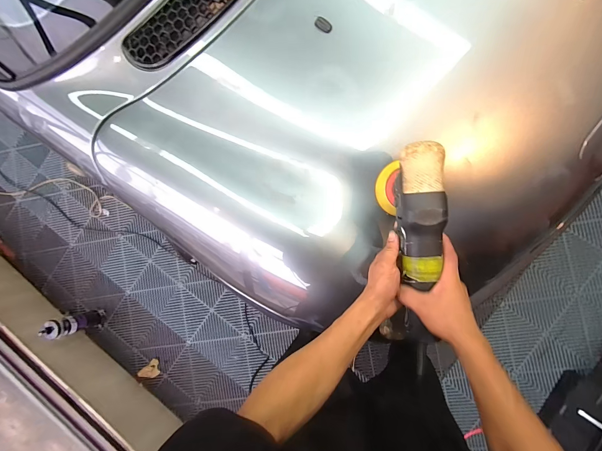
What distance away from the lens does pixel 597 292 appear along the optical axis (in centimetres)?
106.4

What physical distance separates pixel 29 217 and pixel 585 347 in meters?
2.530

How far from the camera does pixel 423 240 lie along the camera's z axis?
16.61 inches

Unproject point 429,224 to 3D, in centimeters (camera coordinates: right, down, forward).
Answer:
(17.9, -0.1, 40.7)

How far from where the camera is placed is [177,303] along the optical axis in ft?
4.608

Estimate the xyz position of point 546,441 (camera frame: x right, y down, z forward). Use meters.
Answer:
(0.270, 0.237, 0.308)

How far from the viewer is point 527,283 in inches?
44.59

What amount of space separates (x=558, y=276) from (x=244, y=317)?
1.289 metres

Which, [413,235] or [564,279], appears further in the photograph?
[564,279]

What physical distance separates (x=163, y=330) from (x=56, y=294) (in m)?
0.561

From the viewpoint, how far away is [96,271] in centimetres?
147.9

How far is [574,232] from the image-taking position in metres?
1.095

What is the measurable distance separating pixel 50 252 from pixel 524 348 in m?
2.257

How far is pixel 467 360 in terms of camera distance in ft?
1.209

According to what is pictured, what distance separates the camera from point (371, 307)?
0.429m

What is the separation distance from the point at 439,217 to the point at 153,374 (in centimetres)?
147.9

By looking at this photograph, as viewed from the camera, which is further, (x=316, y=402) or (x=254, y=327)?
(x=254, y=327)

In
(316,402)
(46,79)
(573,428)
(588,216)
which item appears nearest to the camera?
(316,402)

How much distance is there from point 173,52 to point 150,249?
1.095 meters

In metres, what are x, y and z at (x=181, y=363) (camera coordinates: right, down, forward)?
(-0.539, 0.635, 1.365)

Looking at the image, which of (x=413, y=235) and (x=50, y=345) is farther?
(x=50, y=345)

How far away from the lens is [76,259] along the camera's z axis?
4.968 feet

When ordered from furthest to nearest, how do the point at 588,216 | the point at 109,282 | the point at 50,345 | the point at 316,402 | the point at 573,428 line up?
the point at 109,282, the point at 50,345, the point at 588,216, the point at 573,428, the point at 316,402
